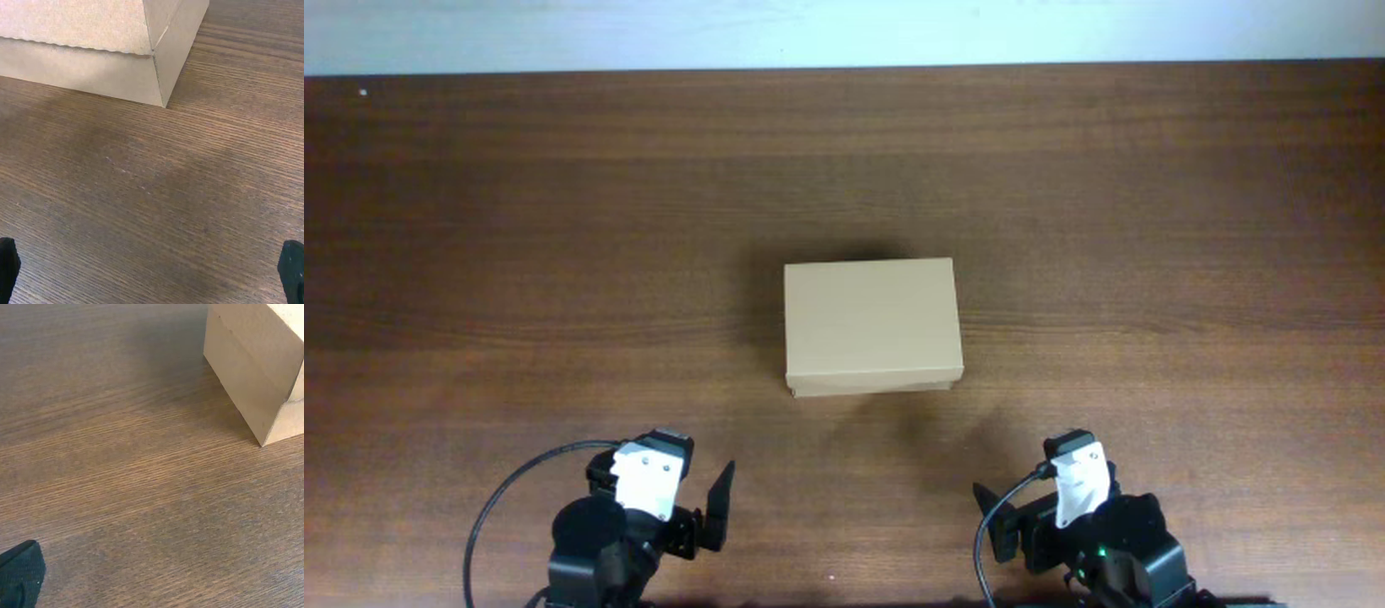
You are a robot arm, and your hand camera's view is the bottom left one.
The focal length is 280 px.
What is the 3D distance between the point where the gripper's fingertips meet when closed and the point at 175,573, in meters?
0.100

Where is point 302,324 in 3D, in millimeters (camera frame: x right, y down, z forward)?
(90, -79, 154)

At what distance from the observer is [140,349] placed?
0.312 metres

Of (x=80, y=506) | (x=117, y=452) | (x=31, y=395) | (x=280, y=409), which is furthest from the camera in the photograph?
(x=31, y=395)

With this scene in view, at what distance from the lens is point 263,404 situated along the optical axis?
0.682 ft

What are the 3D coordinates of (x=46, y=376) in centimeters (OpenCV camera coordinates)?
(-10.8, -8.3, 29.7)

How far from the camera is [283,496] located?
0.674 feet

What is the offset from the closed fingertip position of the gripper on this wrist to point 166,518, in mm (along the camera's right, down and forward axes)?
(2, 12, 110)

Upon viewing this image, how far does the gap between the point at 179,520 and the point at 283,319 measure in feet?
0.493

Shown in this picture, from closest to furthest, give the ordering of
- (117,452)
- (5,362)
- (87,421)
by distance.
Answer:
(117,452), (87,421), (5,362)

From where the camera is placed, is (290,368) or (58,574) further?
(58,574)

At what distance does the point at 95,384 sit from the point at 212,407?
0.398 feet

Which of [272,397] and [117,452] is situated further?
[117,452]

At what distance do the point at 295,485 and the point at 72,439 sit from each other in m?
0.193

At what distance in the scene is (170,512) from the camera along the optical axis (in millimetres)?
207

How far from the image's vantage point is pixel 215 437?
0.787 feet

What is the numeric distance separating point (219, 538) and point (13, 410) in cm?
22.3

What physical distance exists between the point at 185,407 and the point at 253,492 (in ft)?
0.339

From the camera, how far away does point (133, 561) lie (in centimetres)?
19.0

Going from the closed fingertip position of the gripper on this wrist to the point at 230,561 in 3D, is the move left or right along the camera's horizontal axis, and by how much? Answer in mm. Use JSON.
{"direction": "right", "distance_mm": 46}

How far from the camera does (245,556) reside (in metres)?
0.185

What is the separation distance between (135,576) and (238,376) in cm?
18.0

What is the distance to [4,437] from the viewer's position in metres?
0.256

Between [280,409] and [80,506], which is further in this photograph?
[80,506]

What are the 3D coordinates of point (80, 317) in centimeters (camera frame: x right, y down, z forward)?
(-8.9, -17.2, 35.1)

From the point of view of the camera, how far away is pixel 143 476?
0.225m

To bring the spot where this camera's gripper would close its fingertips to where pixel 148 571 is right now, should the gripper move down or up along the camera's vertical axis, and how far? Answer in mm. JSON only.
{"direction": "down", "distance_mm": 44}
